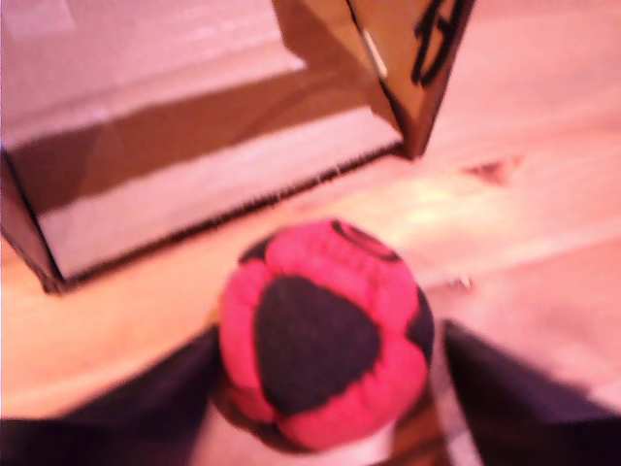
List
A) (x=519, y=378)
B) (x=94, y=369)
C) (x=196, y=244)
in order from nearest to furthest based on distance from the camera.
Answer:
(x=519, y=378), (x=94, y=369), (x=196, y=244)

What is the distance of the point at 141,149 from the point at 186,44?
41mm

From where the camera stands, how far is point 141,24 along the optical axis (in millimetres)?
149

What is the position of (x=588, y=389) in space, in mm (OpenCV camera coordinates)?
(84, 47, 134)

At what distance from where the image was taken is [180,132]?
0.152 metres

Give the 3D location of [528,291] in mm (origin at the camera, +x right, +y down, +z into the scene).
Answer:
(74, 19, 152)

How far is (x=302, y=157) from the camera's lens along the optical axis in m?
0.166

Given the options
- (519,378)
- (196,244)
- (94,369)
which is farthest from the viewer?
(196,244)

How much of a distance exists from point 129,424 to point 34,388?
74 mm

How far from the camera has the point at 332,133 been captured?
170mm

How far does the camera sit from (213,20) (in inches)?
6.17

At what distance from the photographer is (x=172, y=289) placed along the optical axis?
0.148 meters

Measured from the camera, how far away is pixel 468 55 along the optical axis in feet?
0.738

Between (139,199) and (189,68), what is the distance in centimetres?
4.9

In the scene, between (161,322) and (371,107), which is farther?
(371,107)

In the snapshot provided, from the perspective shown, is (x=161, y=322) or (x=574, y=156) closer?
(x=161, y=322)

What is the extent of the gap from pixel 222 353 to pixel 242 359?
1.1 cm

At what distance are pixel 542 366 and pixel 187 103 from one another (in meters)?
0.145

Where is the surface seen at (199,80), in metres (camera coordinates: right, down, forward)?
(-0.040, -0.055, 0.155)

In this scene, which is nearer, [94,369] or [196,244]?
[94,369]

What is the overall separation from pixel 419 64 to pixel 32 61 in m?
0.127

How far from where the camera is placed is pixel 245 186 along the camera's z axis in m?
0.160

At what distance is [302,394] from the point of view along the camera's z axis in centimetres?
9.9
